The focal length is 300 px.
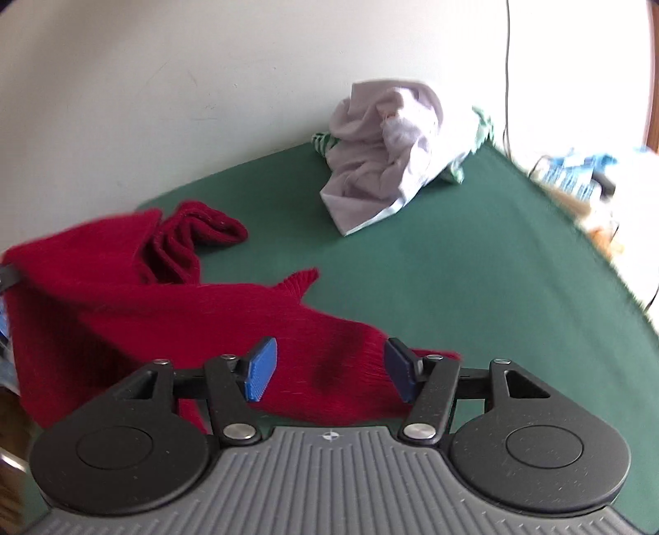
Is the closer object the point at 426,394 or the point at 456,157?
the point at 426,394

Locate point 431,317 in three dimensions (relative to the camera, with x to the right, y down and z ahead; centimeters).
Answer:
(9.3, 4.2, 26.4)

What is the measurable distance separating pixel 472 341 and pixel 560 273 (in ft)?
0.413

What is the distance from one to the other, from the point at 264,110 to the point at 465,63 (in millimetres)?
446

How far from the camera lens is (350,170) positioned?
395 mm

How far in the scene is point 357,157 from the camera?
396 millimetres

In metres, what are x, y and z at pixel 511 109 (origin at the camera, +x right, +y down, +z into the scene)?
(0.442, -0.385, 0.574)

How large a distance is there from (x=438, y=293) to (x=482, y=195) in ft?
0.555

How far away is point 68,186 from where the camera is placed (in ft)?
1.904

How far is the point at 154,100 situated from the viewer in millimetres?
509

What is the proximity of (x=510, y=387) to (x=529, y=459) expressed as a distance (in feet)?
0.121

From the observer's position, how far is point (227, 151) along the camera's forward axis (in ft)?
2.025

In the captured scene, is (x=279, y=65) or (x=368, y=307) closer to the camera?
(x=368, y=307)

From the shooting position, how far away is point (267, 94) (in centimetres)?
54.5

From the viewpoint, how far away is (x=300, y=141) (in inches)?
24.61

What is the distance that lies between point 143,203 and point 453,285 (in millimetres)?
716

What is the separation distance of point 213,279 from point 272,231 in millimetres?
103

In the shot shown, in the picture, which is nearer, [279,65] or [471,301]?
[471,301]

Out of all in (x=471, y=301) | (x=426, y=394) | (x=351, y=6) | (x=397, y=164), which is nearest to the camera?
(x=426, y=394)

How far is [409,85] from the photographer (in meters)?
0.353

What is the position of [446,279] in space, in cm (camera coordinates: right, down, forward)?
(11.6, 0.9, 28.7)

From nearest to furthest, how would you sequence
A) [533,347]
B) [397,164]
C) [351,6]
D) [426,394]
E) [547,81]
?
[426,394], [533,347], [397,164], [351,6], [547,81]

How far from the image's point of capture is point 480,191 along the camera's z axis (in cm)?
36.3
